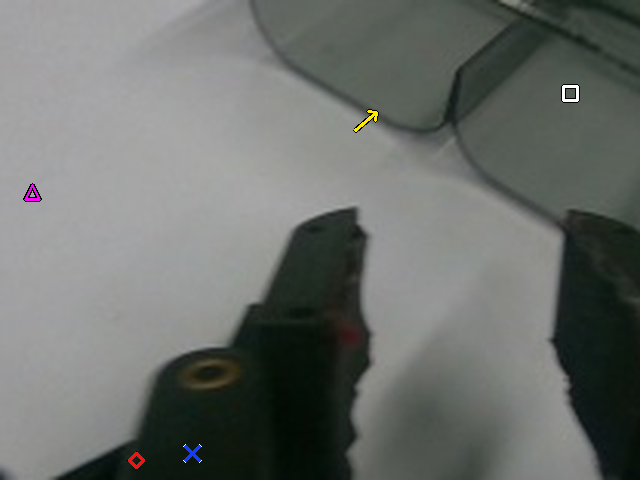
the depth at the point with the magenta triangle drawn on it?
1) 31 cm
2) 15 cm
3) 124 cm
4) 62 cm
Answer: 2) 15 cm
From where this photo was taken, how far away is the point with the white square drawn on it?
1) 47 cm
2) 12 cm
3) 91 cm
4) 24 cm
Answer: 2) 12 cm
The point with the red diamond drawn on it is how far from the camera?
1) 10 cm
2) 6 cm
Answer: 2) 6 cm
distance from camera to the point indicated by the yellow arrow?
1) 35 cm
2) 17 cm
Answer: 2) 17 cm
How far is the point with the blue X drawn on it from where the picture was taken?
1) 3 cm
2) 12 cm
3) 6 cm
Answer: 3) 6 cm
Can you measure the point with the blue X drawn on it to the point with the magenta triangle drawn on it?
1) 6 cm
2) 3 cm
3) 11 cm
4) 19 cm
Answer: 3) 11 cm
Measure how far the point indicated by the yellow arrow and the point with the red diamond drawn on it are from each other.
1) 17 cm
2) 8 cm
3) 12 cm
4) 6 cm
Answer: 3) 12 cm
